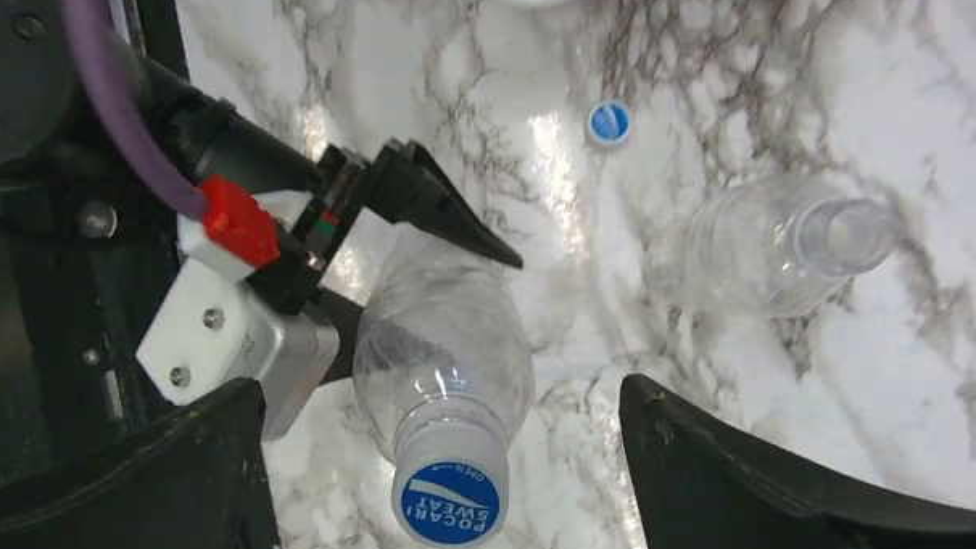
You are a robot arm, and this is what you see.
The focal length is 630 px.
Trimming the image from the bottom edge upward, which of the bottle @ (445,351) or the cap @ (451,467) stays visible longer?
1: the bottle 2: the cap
1
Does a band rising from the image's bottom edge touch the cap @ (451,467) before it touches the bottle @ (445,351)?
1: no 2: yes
2
